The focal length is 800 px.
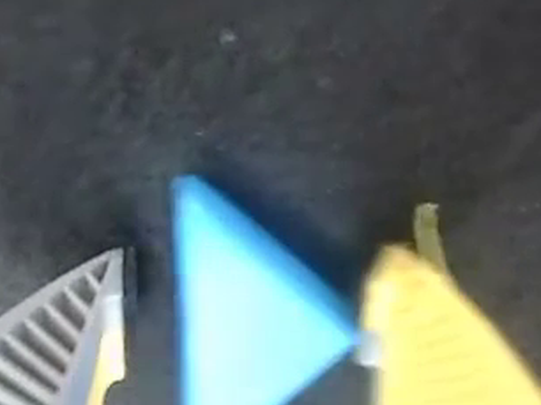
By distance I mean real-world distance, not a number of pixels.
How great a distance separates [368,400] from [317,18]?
0.211 ft

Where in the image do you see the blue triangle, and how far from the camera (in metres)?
(248,329), 0.115 metres

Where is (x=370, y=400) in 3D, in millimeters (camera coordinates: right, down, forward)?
(16, 31, 134)

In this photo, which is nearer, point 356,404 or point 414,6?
point 414,6

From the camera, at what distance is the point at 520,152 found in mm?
116

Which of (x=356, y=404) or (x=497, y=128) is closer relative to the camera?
(x=497, y=128)

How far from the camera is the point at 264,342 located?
0.116 metres

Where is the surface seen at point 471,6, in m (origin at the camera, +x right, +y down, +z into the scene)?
(0.025, -0.025, 0.103)

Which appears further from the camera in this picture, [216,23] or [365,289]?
[365,289]

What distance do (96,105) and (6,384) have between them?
3.6 centimetres

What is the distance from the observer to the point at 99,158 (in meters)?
0.106

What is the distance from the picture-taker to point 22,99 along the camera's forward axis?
0.326 feet

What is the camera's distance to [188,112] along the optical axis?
104 millimetres

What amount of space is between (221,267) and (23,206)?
2.8 cm

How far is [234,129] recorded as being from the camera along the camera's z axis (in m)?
0.107

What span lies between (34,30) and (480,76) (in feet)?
0.189

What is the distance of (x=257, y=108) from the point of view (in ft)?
0.346

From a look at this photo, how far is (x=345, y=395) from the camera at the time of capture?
0.434 feet
